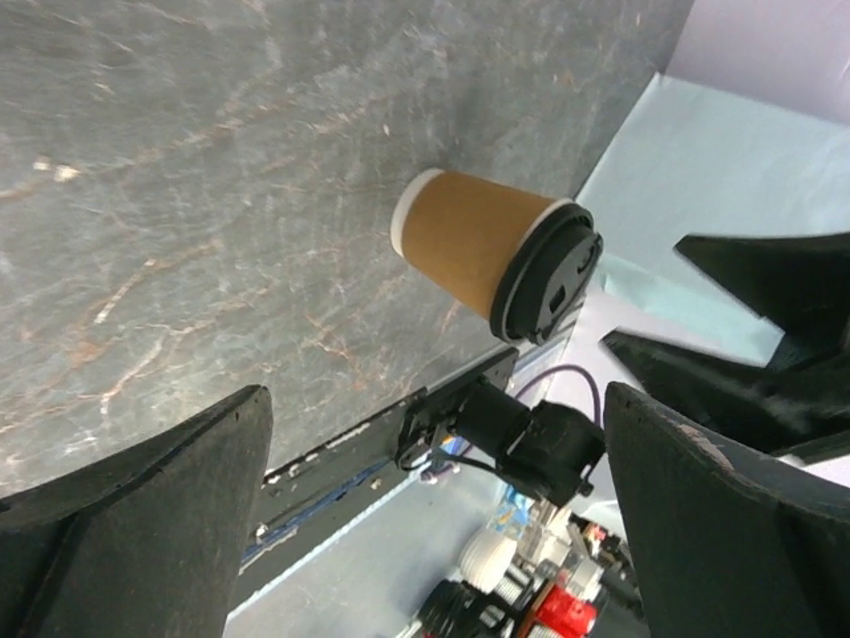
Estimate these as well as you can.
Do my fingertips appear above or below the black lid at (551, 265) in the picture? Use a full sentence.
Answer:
The fingertips appear below the black lid at (551, 265) in the picture.
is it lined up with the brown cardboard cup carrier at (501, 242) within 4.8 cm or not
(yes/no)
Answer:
no
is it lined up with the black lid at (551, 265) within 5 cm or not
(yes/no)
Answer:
no
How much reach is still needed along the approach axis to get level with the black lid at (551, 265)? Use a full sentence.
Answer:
The remaining forward travel before the fingers are even with the black lid at (551, 265) is 13.3 cm.
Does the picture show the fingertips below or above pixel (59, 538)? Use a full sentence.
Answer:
In the picture, the fingertips are above pixel (59, 538).
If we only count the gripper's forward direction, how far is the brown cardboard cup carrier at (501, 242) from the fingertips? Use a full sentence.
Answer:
Ignoring sideways offset, the brown cardboard cup carrier at (501, 242) is ahead of the fingertips along the tool axis by 14.7 cm.
